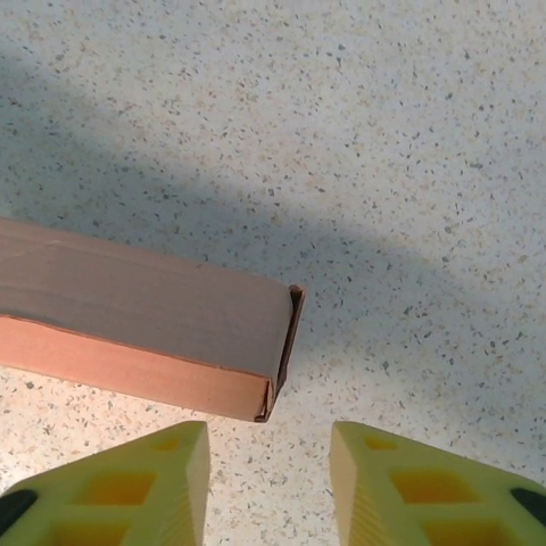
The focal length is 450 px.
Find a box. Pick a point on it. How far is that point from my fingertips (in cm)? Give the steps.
Where the fingertips would meet: at (269, 443), depth ≈ 9.3 cm
Box: at (141, 323), depth ≈ 12.4 cm
Ahead = object depth − fingertip depth = 12.4 − 9.3 = 3.1 cm
Right of the fingertips ≈ -3.5 cm
Down from the fingertips ≈ -2.2 cm
Distance = √(ahead² + right² + down²) = √(3.1² + (-3.5)² + (-2.2)²) = 5.2 cm
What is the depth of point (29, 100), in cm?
26.0
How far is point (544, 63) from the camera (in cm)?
27.4
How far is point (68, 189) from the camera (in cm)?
24.8
